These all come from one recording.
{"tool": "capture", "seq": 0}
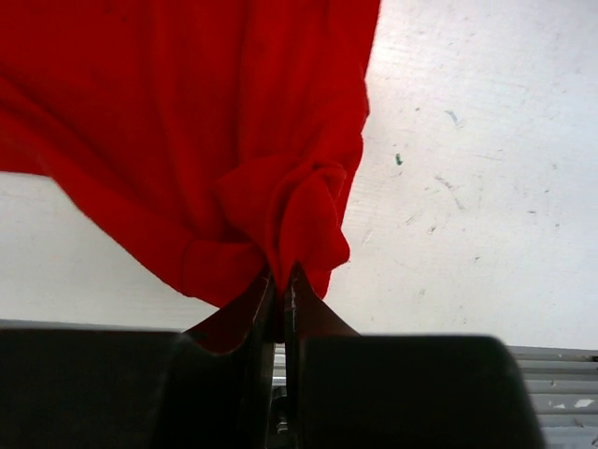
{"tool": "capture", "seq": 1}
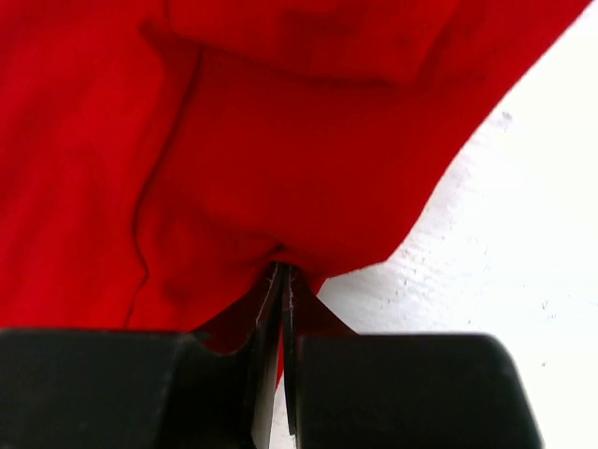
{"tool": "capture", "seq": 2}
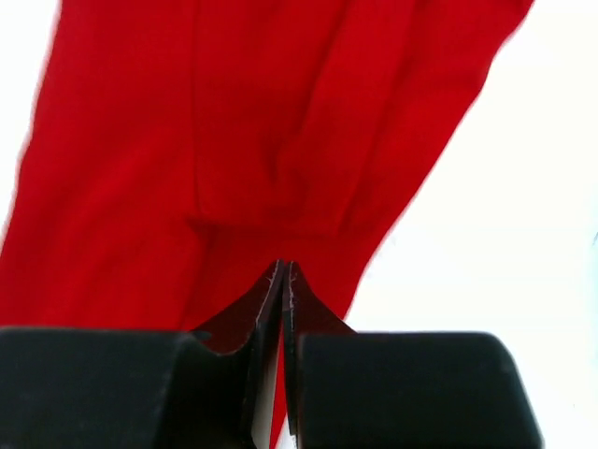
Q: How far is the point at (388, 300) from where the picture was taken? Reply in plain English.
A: The z-distance from the camera to the point at (388, 300) is 21.8 centimeters.
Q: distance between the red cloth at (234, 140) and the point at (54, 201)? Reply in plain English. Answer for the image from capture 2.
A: As the crow flies, the red cloth at (234, 140) to the point at (54, 201) is 10.9 centimeters.
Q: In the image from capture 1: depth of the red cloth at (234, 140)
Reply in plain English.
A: The z-distance from the camera to the red cloth at (234, 140) is 13.1 centimeters.
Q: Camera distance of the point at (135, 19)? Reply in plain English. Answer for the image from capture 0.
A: Relative to the camera, the point at (135, 19) sits at a depth of 19.3 centimeters.
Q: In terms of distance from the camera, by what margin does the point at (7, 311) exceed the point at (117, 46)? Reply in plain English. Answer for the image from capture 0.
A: The depth of the point at (7, 311) minus the depth of the point at (117, 46) comes out to 5.4 centimeters.
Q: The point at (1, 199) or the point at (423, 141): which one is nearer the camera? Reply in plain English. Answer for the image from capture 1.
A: Comparing the point at (1, 199) and the point at (423, 141), the smaller distance from the camera belongs to the point at (423, 141).
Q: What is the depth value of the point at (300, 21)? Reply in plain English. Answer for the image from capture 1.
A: From the look of it, the point at (300, 21) is 11.4 centimeters from the camera.
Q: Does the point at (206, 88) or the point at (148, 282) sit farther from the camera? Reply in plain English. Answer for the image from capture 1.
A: When the point at (206, 88) and the point at (148, 282) are compared by camera distance, the farther is the point at (148, 282).
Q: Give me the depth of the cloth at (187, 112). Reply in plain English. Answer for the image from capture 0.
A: The range from the camera to the cloth at (187, 112) is 21.4 centimeters.
